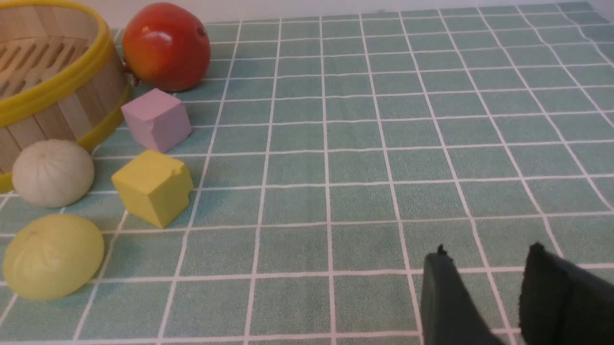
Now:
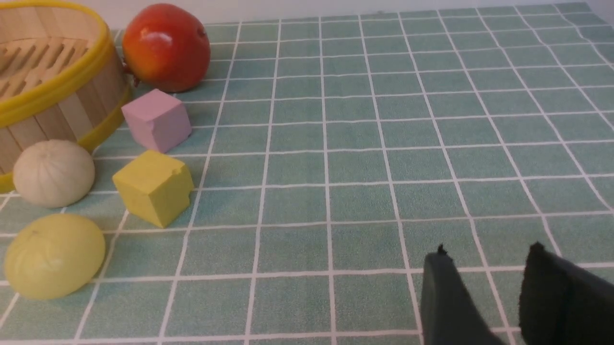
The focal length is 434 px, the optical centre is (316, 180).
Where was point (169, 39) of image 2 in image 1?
[168, 38]
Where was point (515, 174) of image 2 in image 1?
[516, 174]
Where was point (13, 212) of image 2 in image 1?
[12, 211]
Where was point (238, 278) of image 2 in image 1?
[237, 278]
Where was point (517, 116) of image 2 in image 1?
[519, 116]
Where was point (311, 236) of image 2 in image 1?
[311, 236]
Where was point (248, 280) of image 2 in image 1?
[248, 280]
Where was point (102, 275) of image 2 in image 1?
[101, 275]
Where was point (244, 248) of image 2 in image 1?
[244, 249]
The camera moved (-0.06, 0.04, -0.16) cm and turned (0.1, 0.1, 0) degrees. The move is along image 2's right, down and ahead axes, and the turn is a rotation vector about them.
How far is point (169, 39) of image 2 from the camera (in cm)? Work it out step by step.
Same point in image 1: (168, 38)
Lens distortion: small
With the camera's turn undone = (168, 38) rotated by (-0.1, -0.1, 0) degrees = (167, 39)
Shift in x = 167 − 169 = -2 px, too small to triangulate
Depth by eye ≈ 37.1 cm
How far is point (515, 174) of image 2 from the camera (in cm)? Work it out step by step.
Same point in image 1: (516, 174)
Lens distortion: small
With the camera's turn undone = (516, 174) rotated by (-0.1, -0.1, 0) degrees = (515, 175)
Shift in y = 175 − 174 = 1 px, too small to triangulate
Depth by eye ≈ 32.1 cm
